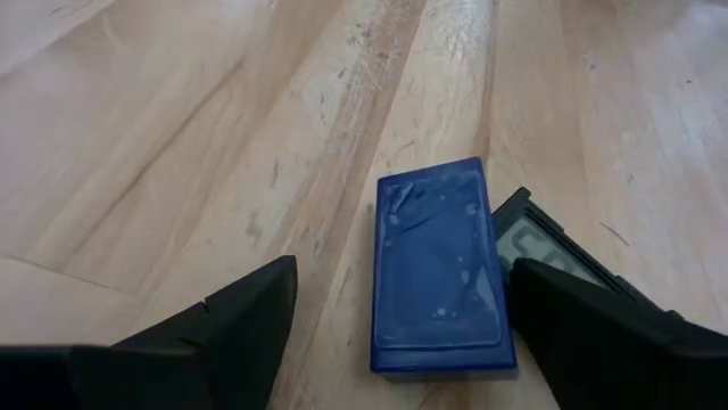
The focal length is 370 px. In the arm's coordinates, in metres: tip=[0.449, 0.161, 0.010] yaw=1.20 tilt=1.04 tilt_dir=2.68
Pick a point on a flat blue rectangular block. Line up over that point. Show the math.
Flat blue rectangular block: pixel (438, 268)
Spot straight below the gripper: (400, 267)
Gap right in the image ≈ 0.008 m
Gap up in the image ≈ -0.006 m
Image right, in the arm's axes = (cos(yaw), sin(yaw)) = (cos(1.20), sin(1.20)) = (0.362, 0.932)
Image up, in the arm's axes = (-sin(yaw), cos(yaw)) = (-0.932, 0.362)
Move = gap right × image right + gap up × image up = 0.008 × (0.362, 0.932) + (-0.006) × (-0.932, 0.362) = (0.008, 0.005) m
Goal = tip + move = (0.449, 0.161) + (0.008, 0.005) = (0.457, 0.166) m
Distance to move = √(0.008² + 0.005²) = 0.009 m
Lined up before the move (within 0.02 m)? 0.009 < 0.02, so yes
